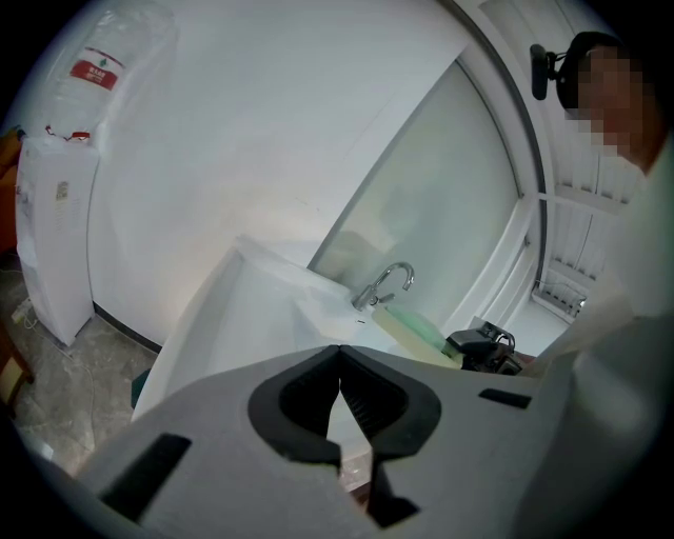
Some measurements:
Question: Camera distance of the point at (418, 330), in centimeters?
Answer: 16.6 cm

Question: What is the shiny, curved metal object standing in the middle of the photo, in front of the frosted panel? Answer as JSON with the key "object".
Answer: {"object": "faucet"}

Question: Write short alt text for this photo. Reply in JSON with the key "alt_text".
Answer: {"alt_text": "Fisheye view past black gripper jaws toward a white counter by a wall, with a person at the right and a water dispenser at the left"}

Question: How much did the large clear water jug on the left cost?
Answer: I can't tell what the jug cost from a photo.

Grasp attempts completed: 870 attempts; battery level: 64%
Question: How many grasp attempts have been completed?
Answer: 870 grasp attempts have been completed.

